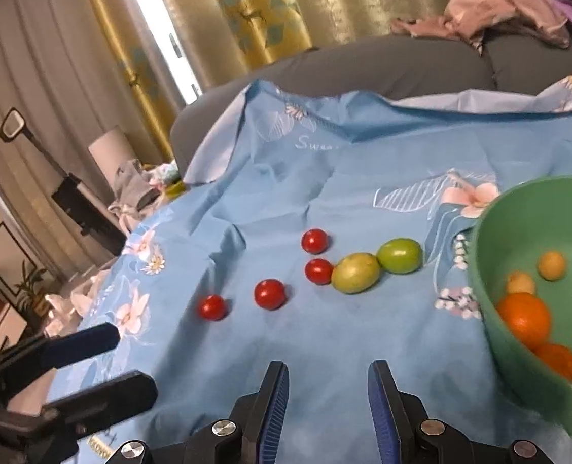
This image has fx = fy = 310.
How far off is pixel [391, 55] from whoever took this picture? (Unit: inches) Answer in JSON. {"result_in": 21.1}
Which of the two, pixel [244, 193] or pixel [108, 395], is further from the camera? Answer in JSON. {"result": "pixel [244, 193]"}
Work out whether pixel [253, 235] or pixel [494, 392] is the more distant one. Answer in JSON. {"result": "pixel [253, 235]"}
How much distance separates the camera from pixel [106, 165]? (Unit: inches) Answer in JSON. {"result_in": 43.9}
Need depth of pixel [276, 42] from the camera. (Unit: inches) Answer in JSON. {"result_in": 36.9}
